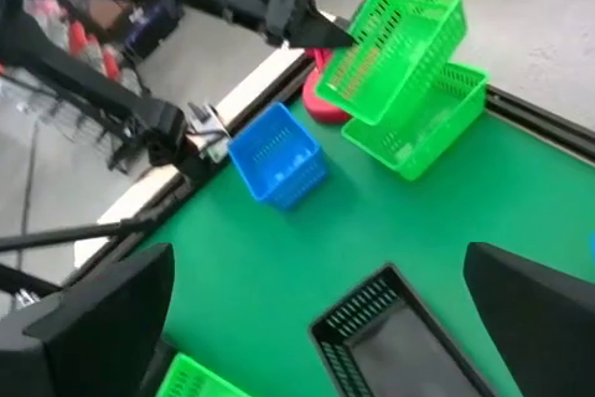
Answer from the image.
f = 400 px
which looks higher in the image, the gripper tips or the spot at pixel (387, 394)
the gripper tips
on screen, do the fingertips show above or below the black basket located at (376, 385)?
above
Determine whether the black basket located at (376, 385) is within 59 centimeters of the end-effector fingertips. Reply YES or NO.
YES
